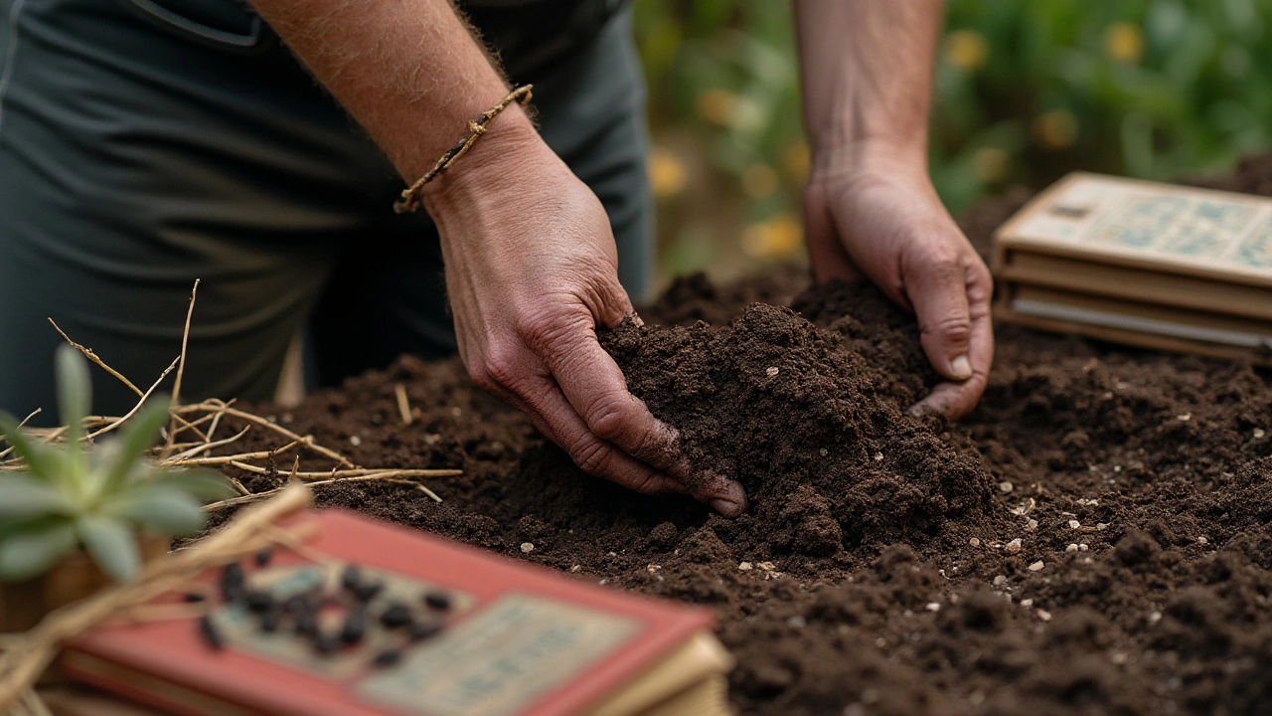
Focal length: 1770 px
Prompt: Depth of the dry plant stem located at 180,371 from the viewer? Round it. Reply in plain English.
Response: It's 64 cm away.

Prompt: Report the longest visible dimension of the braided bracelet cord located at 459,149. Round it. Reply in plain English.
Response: Best guess, 8 cm.

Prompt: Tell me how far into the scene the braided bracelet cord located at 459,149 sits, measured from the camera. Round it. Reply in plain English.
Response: About 72 cm.

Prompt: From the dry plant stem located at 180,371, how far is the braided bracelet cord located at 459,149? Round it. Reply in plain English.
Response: Around 15 cm.

